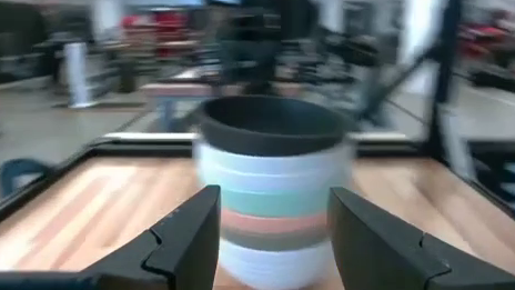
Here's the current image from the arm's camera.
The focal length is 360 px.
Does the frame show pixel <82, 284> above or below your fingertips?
below
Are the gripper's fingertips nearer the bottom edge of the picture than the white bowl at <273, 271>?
no
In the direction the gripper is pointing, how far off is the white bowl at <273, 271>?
~6.7 in
